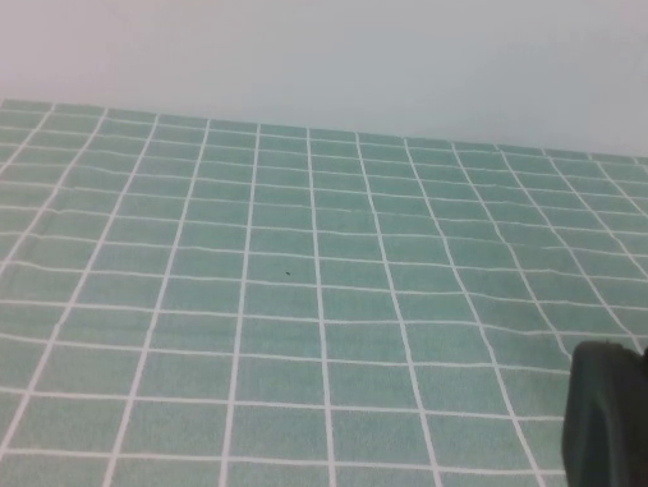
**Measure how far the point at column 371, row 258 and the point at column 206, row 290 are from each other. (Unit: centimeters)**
12.7 cm

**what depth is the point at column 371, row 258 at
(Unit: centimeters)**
55.5 cm

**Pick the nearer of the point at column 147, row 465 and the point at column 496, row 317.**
The point at column 147, row 465

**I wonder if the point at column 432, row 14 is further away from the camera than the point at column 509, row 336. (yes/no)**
Yes

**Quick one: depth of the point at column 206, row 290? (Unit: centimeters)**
49.4 cm

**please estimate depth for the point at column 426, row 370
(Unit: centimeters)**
44.1 cm

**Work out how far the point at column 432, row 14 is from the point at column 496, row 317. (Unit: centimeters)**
35.1 cm

